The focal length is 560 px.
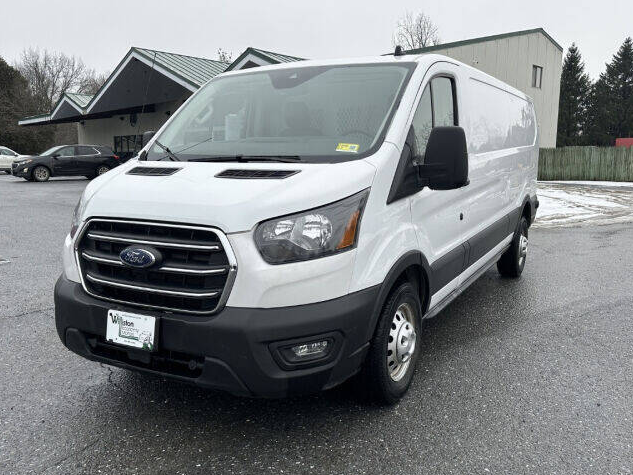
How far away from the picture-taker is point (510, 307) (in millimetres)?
5338

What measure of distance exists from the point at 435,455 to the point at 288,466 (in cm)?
73

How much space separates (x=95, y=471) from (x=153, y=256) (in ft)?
3.43

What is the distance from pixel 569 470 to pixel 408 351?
1057mm

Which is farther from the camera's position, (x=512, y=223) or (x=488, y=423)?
(x=512, y=223)

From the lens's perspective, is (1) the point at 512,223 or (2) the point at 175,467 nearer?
(2) the point at 175,467

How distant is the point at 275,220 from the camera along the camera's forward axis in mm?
2600

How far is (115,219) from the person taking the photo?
2868 millimetres

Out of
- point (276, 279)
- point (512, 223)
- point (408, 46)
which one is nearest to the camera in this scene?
point (276, 279)

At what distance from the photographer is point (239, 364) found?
2585mm

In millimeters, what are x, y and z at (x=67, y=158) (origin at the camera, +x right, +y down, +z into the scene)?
(-10241, -3241, 23481)

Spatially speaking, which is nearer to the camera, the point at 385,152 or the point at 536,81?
the point at 385,152

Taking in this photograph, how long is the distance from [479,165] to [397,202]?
1.62 metres

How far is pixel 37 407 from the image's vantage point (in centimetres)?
329

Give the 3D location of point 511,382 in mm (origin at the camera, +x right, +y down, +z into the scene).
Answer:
(1276, 949, 3648)

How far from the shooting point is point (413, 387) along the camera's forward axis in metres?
3.57

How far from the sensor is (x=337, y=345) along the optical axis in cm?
270

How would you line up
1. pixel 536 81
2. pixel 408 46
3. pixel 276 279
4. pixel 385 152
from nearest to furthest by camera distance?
pixel 276 279 < pixel 385 152 < pixel 536 81 < pixel 408 46

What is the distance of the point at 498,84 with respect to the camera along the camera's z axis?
5340mm

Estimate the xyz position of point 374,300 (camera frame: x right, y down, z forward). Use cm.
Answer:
(29, 32, 285)

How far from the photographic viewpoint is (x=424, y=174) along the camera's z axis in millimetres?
3250

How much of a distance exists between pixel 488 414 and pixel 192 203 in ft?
6.69

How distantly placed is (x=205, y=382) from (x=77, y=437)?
2.81 feet
